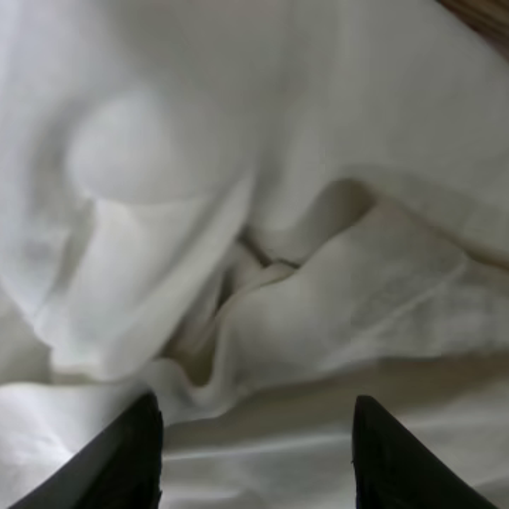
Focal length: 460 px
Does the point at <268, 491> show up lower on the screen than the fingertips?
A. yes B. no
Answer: A
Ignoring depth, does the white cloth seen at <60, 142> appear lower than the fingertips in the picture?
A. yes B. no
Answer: B
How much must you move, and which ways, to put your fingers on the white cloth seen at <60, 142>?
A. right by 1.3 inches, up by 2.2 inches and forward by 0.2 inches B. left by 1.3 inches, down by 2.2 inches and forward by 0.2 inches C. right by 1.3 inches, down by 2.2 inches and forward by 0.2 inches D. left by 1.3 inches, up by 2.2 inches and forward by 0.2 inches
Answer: D
